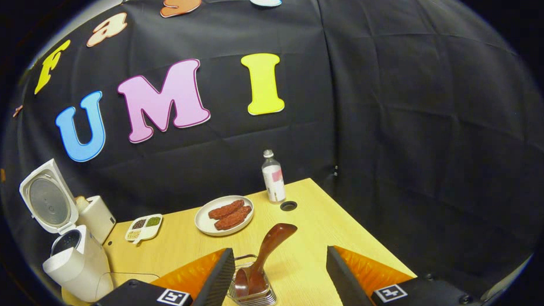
**Question:** Tell me the distance between the spot at [214, 236] and the spot at [176, 61]. (Unit: cm) A rough figure will do. Spell it out.
**Answer:** seventy-four centimetres

**Question:** Checking: how far is the spot at [338, 34] from my camera right now? (Unit: cm) A rough figure will do. Spell it out.
**Answer:** seventy centimetres

**Question:** Estimate the distance between the camera and the spot at [176, 61]. (Unit: cm) A rough figure will do. Spell it out.
**Answer:** sixty centimetres

**Question:** How far does the spot at [214, 236] lie from the point of view of this shot? (Unit: cm) A rough figure will do. Spell it out.
**Answer:** forty-seven centimetres

**Question:** Distance of the spot at [207, 207] from the lens? (Unit: cm) A rough figure will do. Spell it out.
**Answer:** sixty centimetres

**Question:** Depth of the spot at [260, 138] from the viewer? (Unit: cm) A rough figure will do. Spell it out.
**Answer:** eighty centimetres

